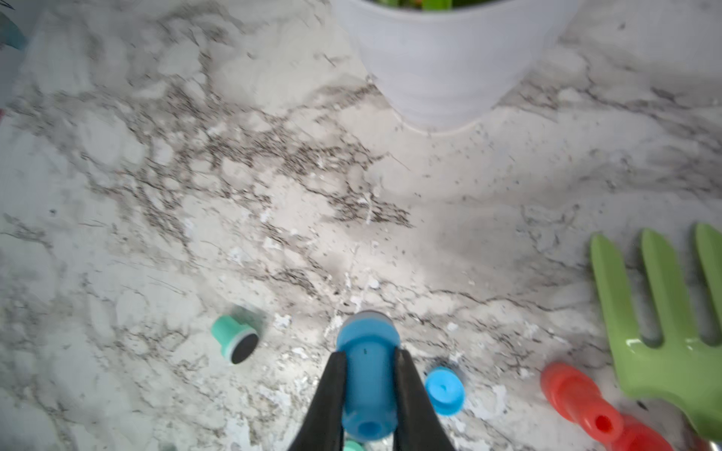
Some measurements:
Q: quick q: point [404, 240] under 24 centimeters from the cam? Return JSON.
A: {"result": true}
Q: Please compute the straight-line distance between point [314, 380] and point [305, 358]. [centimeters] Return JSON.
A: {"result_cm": 1.6}
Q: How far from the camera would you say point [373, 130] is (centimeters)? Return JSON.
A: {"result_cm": 20.5}
